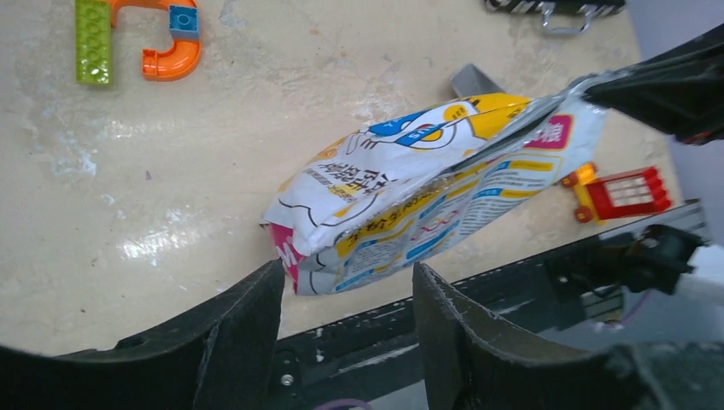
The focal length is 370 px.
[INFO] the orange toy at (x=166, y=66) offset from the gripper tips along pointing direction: 13 inches
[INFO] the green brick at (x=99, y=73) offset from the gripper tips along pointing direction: 12 inches
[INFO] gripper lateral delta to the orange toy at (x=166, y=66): Left by 9 inches
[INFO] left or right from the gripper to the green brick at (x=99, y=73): Left
